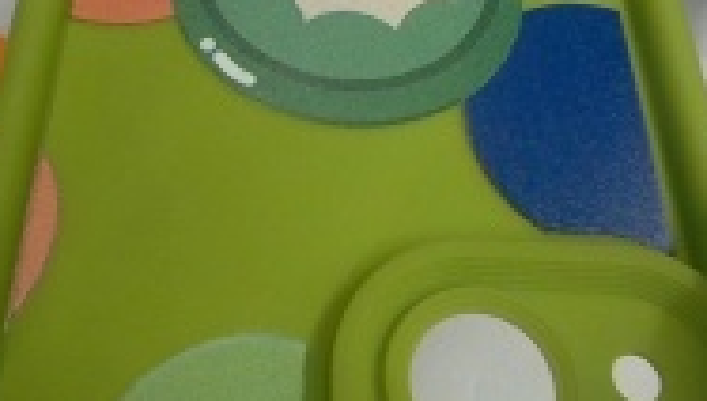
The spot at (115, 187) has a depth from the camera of 7.0 cm.
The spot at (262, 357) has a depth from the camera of 6.5 cm.
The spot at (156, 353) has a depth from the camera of 6.5 cm.
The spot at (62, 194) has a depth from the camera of 7.0 cm.
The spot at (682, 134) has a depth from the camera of 7.6 cm.
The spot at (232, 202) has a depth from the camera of 7.0 cm.
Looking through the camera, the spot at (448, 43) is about 8.0 cm away.
